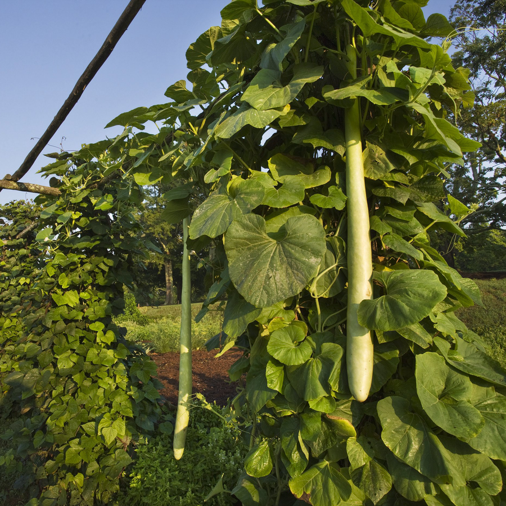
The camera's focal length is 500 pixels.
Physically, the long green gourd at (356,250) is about 94 cm in length.
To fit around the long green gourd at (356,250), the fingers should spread 6 cm.
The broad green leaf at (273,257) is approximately 26 cm in width.
